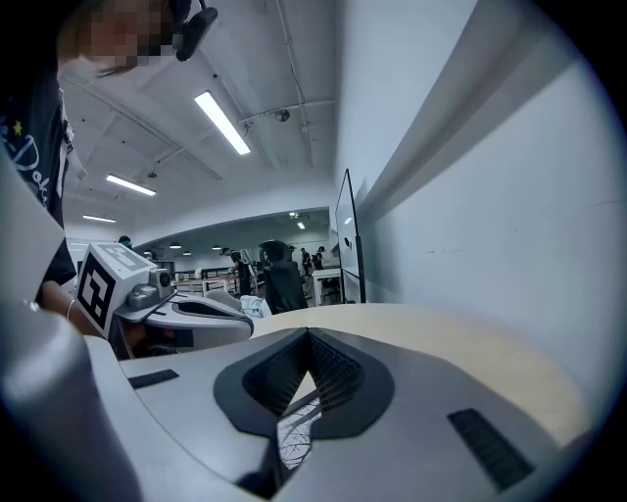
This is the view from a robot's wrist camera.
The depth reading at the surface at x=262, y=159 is 2.69 meters.
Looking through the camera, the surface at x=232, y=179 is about 3.02 meters away.
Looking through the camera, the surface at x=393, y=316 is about 0.53 meters away.
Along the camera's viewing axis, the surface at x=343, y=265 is 1.91 meters out.
